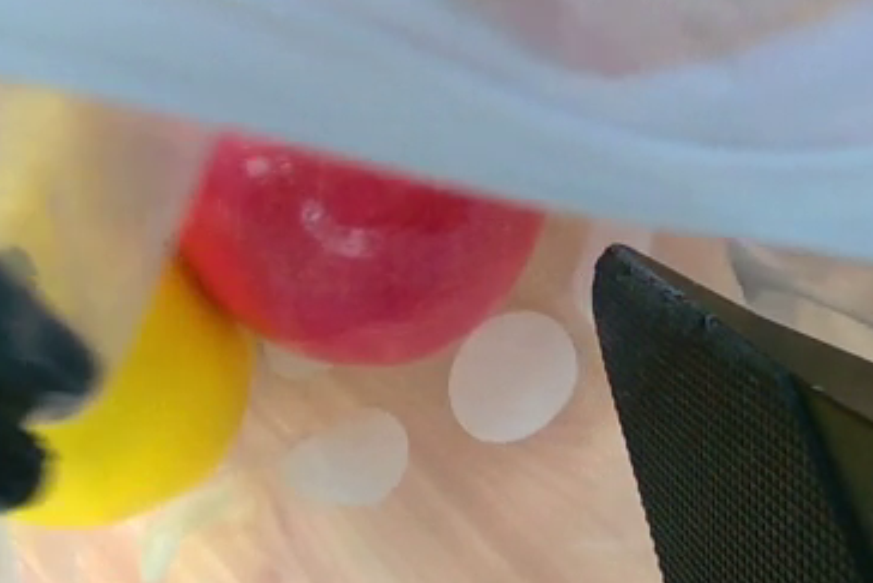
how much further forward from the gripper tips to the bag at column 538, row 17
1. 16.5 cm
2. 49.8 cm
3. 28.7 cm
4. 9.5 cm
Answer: 4
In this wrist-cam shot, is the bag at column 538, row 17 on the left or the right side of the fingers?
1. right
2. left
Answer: 1
